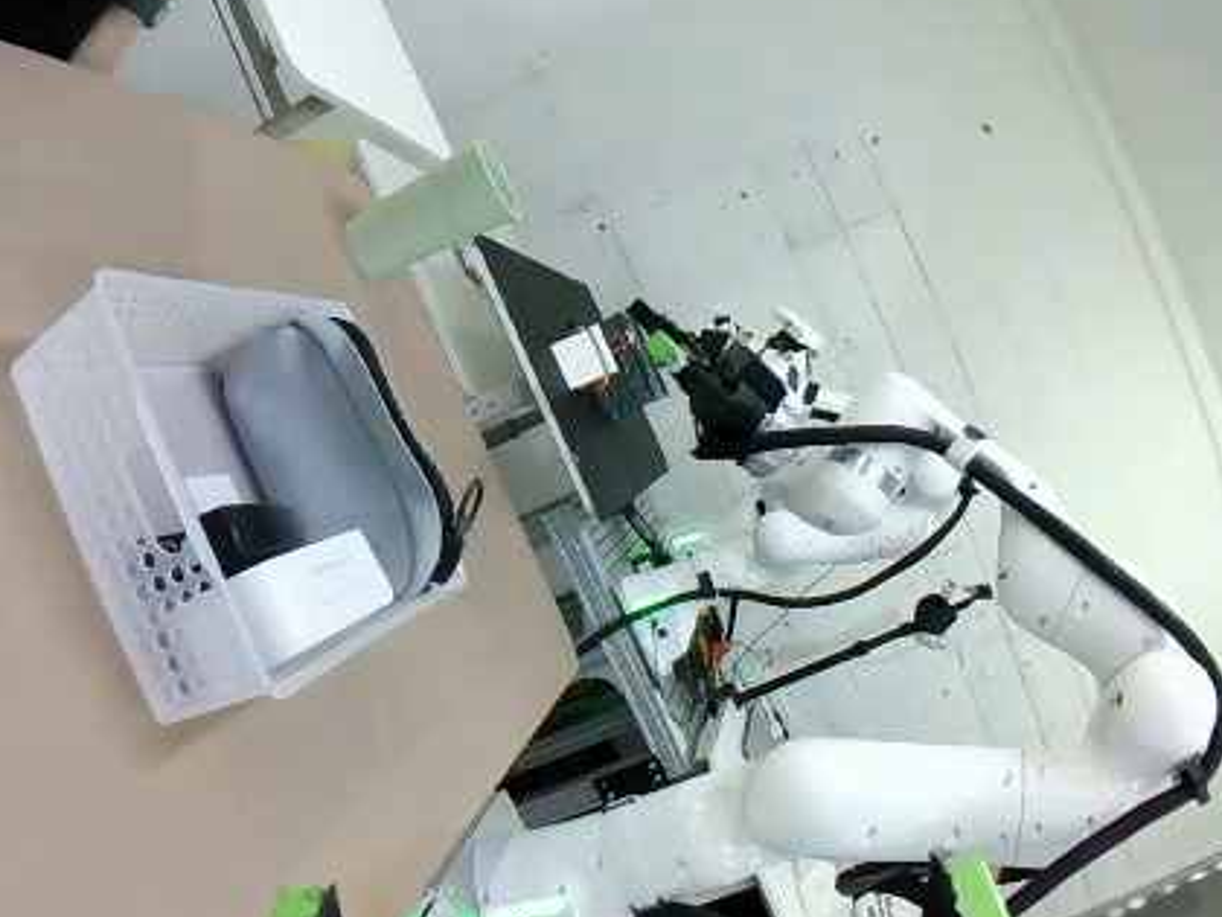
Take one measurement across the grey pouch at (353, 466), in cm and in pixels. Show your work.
Physical span ≈ 19.6 cm
Edge pixels: (253, 339), (444, 581)
Span in the image = √((444 - 253)² + (581 - 339)²) = 308 px
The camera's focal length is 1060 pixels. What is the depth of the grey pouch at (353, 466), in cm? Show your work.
Depth = focal length · physical span / span in the image = 1060 · 19.6 / 308 = 67.5 cm
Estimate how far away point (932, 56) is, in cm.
303.3
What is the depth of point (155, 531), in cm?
46.5
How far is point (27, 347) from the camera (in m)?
0.483
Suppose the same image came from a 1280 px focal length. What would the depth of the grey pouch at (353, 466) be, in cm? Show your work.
Depth = focal length · physical span / span in the image = 1280 · 19.6 / 308 = 81.5 cm
